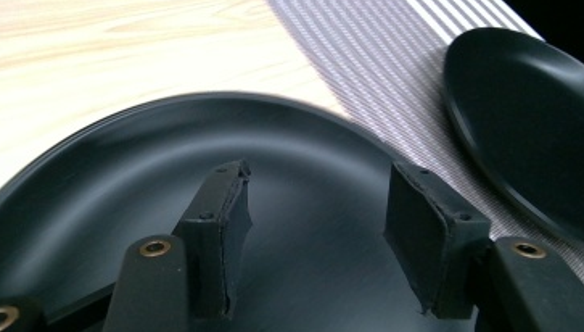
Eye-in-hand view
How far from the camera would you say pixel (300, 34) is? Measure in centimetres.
27.3 centimetres.

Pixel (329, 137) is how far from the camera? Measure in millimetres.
184 millimetres.

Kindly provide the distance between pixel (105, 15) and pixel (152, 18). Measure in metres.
0.029 metres.

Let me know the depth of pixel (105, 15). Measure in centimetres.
22.8 centimetres.

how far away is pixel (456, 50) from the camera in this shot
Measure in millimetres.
283 millimetres.

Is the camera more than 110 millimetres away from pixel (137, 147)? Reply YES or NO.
YES.

